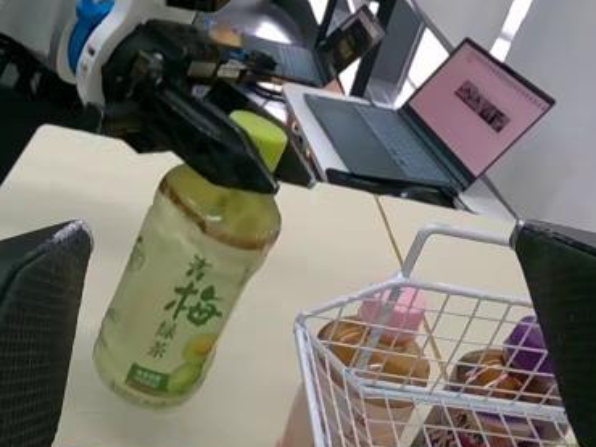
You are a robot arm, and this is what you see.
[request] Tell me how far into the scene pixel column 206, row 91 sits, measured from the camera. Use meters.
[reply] 0.346 meters
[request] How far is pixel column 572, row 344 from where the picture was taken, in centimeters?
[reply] 9.0 centimeters
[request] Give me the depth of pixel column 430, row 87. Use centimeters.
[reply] 122.8 centimeters
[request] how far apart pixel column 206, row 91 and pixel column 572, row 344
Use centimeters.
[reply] 28.5 centimeters
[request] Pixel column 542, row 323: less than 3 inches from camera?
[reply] no
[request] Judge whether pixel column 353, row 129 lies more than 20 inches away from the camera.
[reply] yes
